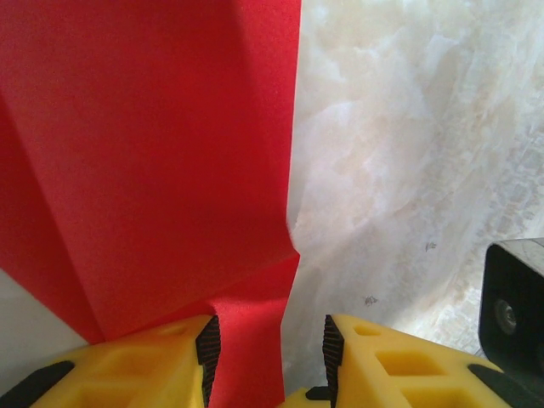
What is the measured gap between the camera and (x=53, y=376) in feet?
0.20

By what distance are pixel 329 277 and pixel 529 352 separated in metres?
0.06

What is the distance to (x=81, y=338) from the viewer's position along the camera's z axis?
0.07 m

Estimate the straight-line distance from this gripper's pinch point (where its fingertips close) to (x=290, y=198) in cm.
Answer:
3.7

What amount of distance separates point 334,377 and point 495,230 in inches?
9.75

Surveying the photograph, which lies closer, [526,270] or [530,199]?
[526,270]

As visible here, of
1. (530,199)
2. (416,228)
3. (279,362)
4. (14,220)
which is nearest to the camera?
(14,220)

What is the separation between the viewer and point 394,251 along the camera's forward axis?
155 millimetres

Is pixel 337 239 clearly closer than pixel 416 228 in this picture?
Yes

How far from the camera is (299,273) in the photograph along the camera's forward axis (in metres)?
0.11

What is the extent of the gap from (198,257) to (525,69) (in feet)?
0.68

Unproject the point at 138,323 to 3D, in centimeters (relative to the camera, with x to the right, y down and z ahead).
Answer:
(-2.9, 2.7, 7.6)

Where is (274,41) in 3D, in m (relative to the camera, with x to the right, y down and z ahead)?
(0.002, -0.036, 0.072)

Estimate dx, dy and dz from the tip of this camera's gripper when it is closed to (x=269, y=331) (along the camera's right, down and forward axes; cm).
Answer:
(0.0, 0.6, 1.4)

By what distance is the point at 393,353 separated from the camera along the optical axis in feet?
0.23

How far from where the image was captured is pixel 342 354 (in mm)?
77

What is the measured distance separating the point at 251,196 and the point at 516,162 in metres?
0.24

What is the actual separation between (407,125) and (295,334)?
88 millimetres

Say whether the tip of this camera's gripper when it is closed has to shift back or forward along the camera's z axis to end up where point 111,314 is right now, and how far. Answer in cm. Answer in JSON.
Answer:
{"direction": "back", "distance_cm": 2.3}

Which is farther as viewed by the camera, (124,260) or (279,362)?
(279,362)

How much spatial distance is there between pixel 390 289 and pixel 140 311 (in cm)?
13.2

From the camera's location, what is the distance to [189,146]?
6.9 centimetres

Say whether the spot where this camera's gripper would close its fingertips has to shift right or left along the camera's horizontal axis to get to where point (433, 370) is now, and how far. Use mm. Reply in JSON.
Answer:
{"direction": "right", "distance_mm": 32}

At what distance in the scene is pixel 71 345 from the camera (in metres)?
0.07

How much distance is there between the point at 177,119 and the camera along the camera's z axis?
0.214 feet

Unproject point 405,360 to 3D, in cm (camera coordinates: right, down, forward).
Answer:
(3.0, 3.3, 7.2)

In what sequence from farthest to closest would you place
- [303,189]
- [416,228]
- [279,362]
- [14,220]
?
[416,228] > [279,362] > [303,189] > [14,220]
